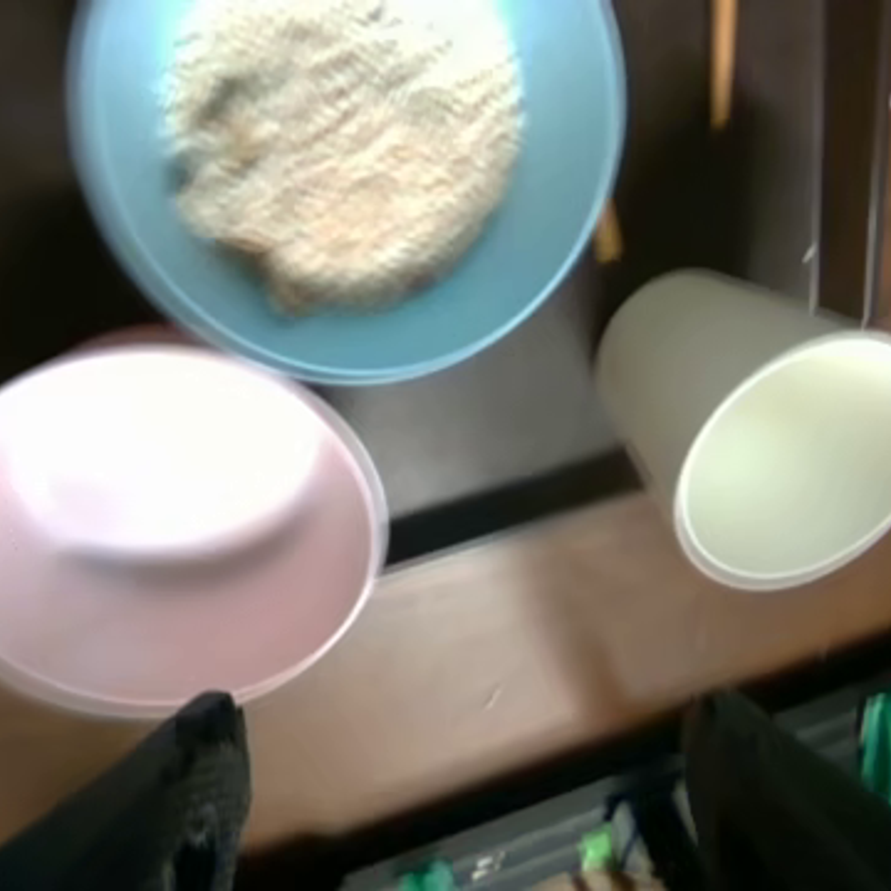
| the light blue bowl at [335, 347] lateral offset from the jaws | Left by 0.031 m. |
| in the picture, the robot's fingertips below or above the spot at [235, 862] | Above. |
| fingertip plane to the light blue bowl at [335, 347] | 0.129 m. |
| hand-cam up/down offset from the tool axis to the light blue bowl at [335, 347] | Up by 0.003 m. |
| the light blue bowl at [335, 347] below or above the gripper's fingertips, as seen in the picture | Above. |
